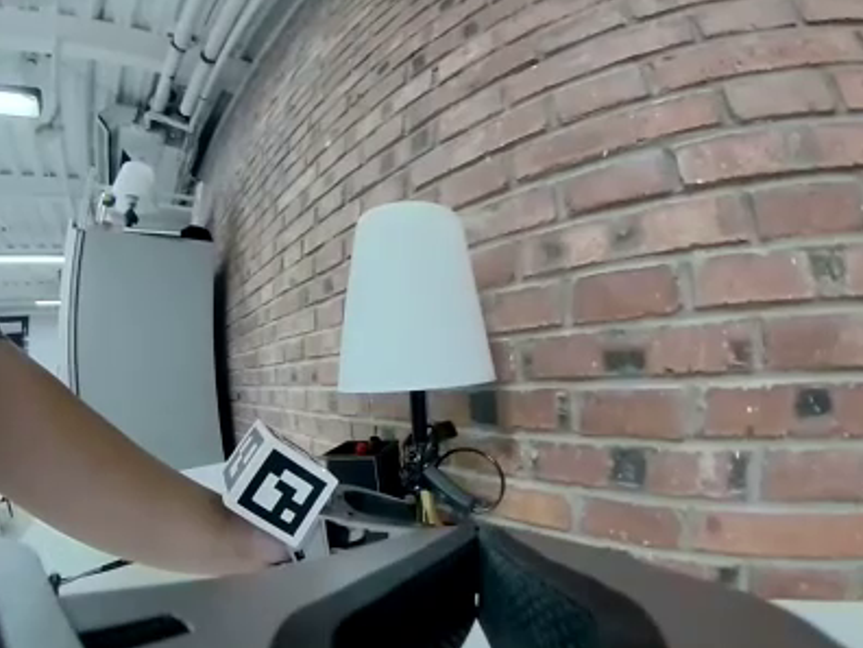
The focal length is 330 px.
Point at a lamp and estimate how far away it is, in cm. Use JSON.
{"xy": [415, 328], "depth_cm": 27.5}
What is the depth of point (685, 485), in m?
0.28
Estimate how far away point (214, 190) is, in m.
1.40
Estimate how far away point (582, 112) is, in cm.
31.1
